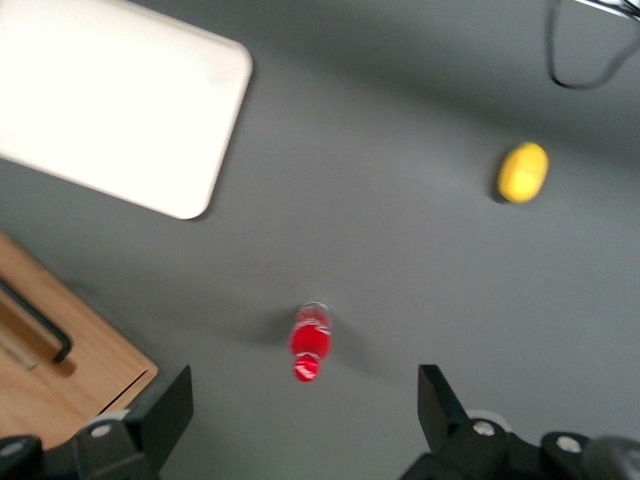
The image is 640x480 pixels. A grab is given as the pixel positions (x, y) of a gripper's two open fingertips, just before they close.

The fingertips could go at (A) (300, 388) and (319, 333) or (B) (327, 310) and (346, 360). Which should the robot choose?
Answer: A

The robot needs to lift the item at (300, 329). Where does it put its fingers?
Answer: [[286, 370], [329, 367]]

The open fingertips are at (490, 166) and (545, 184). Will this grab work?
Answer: Yes

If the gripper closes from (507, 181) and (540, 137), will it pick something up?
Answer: No

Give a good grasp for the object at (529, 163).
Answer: [[518, 142], [520, 203]]

